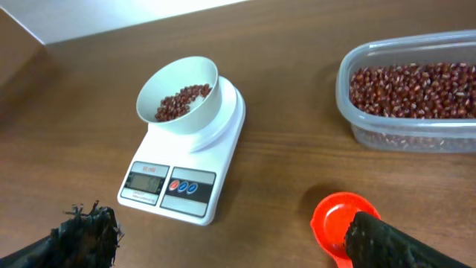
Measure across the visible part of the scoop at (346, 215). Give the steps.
Real size ≈ 5.8 cm
Opposite edges: (325, 252), (358, 195)
Apparent size = √((358 − 325)² + (252 − 195)²) = 66 px
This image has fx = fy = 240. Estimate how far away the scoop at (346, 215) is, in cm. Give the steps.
Distance from the camera = focal length × real size ÷ apparent size = 240 × 5.8 ÷ 66 = 21.1 cm
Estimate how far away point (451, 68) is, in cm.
24.9
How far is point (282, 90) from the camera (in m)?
0.373
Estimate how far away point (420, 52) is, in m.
0.256
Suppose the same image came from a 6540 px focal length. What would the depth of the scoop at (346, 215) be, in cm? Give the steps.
Distance from the camera = focal length × real size ÷ apparent size = 6540 × 5.8 ÷ 66 = 574.7 cm
